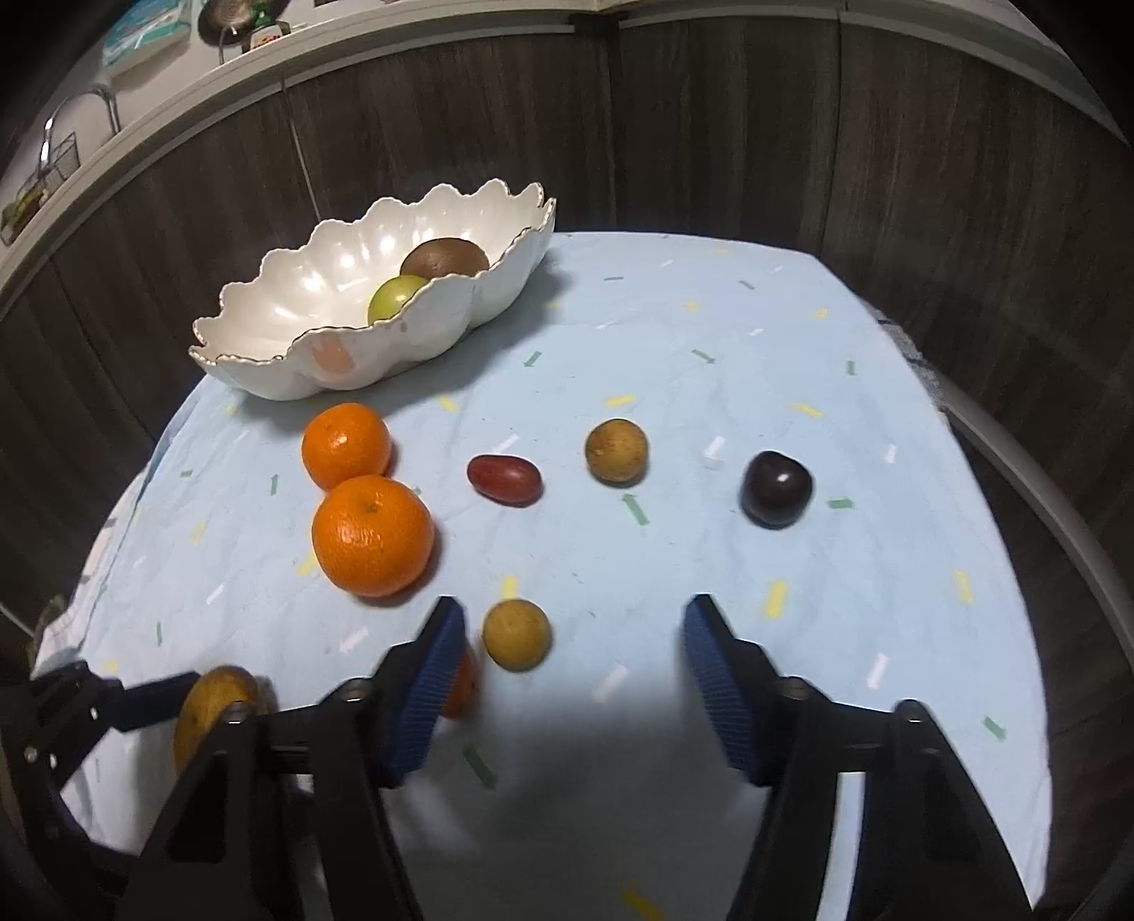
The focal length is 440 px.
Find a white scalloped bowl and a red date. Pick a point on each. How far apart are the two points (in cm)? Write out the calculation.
White scalloped bowl: pixel (266, 318), depth: about 28.5 cm
Red date: pixel (509, 481), depth: about 17.5 cm
Gap across the image: about 27.7 cm
Depth gap = 28.5 - 17.5 = 11.0 cm
Straight-line distance = sqrt(gap across the image^2 + depth gap^2) = sqrt(27.7^2 + 11.0^2) = 29.8 cm
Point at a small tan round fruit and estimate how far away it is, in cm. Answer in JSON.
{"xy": [517, 631], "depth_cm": 13.0}
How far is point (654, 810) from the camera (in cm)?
10.3
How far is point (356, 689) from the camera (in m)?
0.07
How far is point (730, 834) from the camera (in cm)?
9.4
